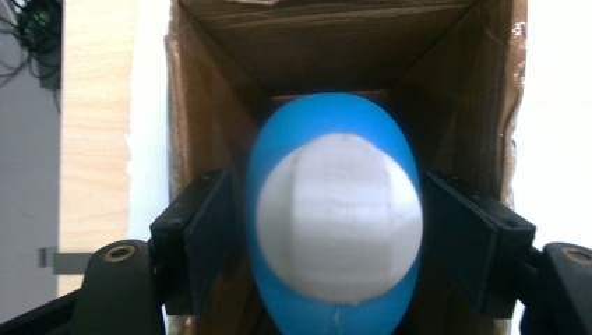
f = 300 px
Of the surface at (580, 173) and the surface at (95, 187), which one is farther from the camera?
The surface at (95, 187)
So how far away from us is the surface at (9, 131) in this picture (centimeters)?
109.5 centimetres
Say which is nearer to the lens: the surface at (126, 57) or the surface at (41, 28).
The surface at (126, 57)
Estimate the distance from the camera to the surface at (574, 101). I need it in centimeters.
23.5 centimetres
